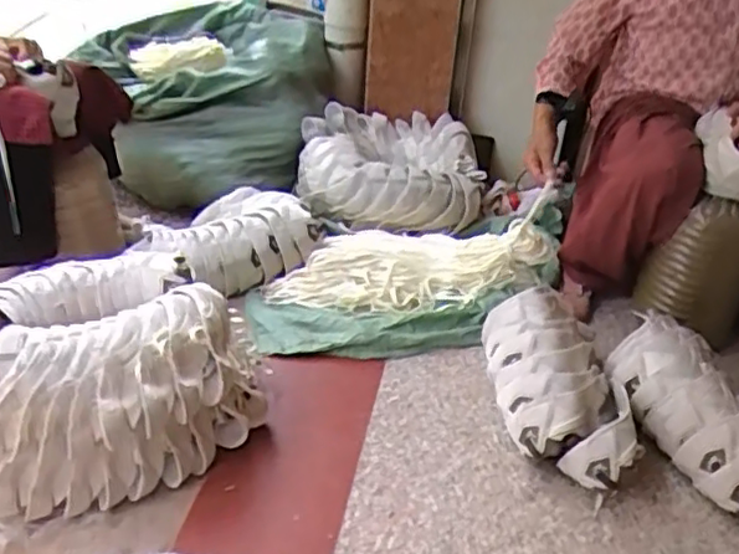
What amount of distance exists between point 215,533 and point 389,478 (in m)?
0.27

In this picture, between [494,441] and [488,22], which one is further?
[488,22]

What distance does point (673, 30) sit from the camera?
1.28m

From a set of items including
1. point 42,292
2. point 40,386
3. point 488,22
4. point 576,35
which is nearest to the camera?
point 40,386

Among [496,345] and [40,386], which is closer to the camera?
[40,386]

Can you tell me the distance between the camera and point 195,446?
113.3cm

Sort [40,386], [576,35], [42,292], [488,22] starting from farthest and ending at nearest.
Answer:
[488,22], [576,35], [42,292], [40,386]

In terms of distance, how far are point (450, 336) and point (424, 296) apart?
0.11m

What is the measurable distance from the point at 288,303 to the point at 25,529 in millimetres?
643

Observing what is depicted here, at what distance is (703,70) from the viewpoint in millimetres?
1320

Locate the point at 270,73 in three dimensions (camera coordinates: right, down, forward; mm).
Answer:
(-252, -517, 1915)

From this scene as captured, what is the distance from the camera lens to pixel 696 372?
1188mm

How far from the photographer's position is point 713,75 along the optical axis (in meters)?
1.31

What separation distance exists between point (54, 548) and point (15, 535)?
0.189 ft

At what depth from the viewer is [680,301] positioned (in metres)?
1.37

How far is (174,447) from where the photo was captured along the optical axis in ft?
3.69

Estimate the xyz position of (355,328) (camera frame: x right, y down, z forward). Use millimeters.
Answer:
(-25, 98, 1422)

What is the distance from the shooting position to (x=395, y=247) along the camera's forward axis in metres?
1.58

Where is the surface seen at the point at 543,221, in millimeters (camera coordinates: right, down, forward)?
(389, -124, 1646)

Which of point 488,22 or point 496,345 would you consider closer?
point 496,345

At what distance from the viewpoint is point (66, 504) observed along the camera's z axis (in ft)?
3.63

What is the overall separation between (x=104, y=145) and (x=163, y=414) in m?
1.12

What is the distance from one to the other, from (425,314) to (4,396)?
75.3cm
